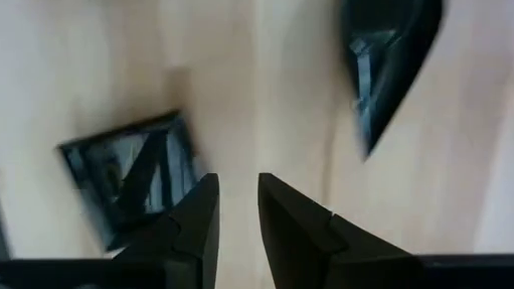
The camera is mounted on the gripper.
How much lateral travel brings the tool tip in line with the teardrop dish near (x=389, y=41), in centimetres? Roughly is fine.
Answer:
right by 7 cm
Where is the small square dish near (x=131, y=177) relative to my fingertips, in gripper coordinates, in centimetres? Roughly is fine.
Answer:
left by 5 cm; down by 2 cm; forward by 5 cm
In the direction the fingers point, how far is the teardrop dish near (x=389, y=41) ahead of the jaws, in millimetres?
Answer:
56 mm
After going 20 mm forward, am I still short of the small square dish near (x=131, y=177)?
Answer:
yes
